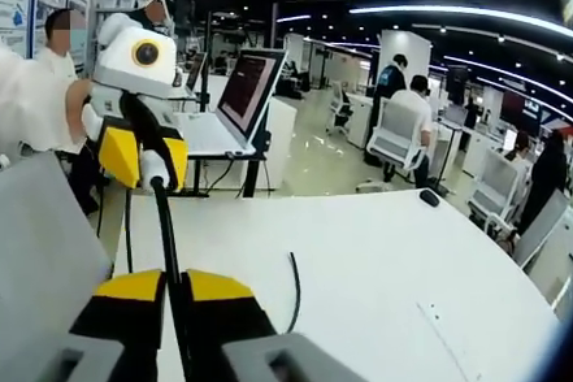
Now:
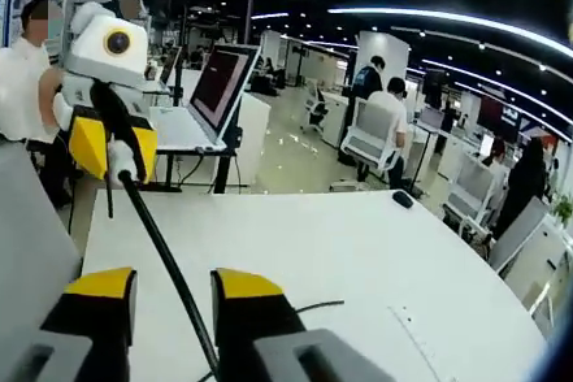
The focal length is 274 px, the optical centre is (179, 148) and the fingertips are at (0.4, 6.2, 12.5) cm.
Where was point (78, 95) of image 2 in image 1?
[107, 106]
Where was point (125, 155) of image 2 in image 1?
[156, 163]
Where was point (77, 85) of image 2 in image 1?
[106, 96]
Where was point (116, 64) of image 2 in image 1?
[145, 75]
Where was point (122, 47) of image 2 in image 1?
[151, 58]
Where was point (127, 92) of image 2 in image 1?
[157, 103]
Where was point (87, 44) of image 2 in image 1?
[115, 56]
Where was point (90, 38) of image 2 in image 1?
[118, 50]
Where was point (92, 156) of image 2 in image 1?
[124, 166]
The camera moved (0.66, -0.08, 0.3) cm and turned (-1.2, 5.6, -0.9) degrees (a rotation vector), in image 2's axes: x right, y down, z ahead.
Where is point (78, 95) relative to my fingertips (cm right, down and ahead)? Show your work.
Same point in image 1: (107, 106)
Lens distortion: small
With the camera's turn undone = (107, 106) rotated by (1.2, -5.6, 0.9) degrees = (78, 97)
Shift in y = 97 - 95 = 2 px, too small to triangulate
Estimated depth ~ 22.6 cm
Right of the camera ~ -8.9 cm
Down from the camera ~ -4.6 cm
Offset = (right, down, depth) - fingertips = (-8.9, -4.6, 22.6) - (0.4, 6.2, 12.5) = (-9.3, -10.8, 10.1) cm
Is that point where the fingertips would close? no
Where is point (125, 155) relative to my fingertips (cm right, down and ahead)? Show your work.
Same point in image 1: (156, 163)
Lens distortion: small
With the camera's turn undone = (156, 163) rotated by (1.2, -5.6, 0.9) degrees = (129, 157)
Shift in x = 129 - 125 = 4 px, too small to triangulate
Estimated depth ~ 20.1 cm
Right of the camera = (x - centre x) * depth / focal length = (125 - 179) * 20.1 / 274 = -4.0 cm
Down from the camera = (y - centre y) * depth / focal length = (155 - 148) * 20.1 / 274 = 0.5 cm
Offset = (right, down, depth) - fingertips = (-4.0, 0.5, 20.1) - (0.4, 6.2, 12.5) = (-4.4, -5.7, 7.6) cm
Is that point where the fingertips would close? no
